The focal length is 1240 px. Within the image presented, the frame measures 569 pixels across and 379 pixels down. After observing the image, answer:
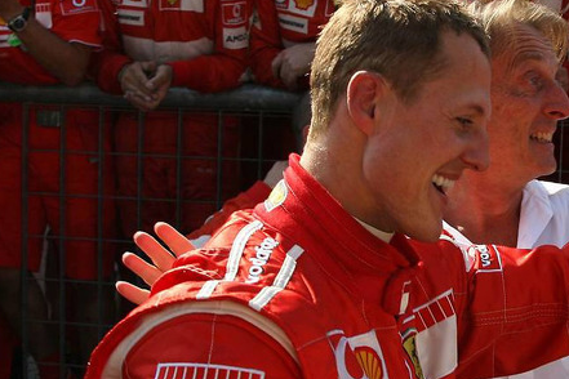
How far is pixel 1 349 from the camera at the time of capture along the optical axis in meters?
5.24

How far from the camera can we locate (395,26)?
205cm

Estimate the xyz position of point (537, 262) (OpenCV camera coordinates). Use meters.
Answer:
(0.52, 0.15, 2.50)

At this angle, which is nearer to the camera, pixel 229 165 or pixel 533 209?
pixel 533 209

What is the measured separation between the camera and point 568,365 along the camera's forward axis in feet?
9.52

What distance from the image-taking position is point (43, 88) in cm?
497

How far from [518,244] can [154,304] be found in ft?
4.45

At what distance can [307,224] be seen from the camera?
205cm

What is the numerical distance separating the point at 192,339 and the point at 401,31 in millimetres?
621

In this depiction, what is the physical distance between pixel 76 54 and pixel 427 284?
10.6 feet

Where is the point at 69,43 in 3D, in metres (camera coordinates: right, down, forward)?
(-0.89, -0.61, 5.22)

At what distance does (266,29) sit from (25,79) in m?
1.05

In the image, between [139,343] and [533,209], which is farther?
[533,209]

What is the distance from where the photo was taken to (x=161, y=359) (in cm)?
183

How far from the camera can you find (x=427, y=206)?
208cm

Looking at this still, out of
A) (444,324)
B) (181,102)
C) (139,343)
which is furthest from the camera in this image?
(181,102)

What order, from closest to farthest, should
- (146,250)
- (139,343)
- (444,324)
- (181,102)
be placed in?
(139,343), (444,324), (146,250), (181,102)

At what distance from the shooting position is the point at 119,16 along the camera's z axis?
551cm

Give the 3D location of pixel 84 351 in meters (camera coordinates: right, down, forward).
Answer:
(-0.81, 0.66, 5.07)

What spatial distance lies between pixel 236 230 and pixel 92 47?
3314 mm

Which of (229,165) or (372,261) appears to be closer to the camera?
(372,261)

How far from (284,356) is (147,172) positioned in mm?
3186

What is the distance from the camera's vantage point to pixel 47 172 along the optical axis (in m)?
5.12
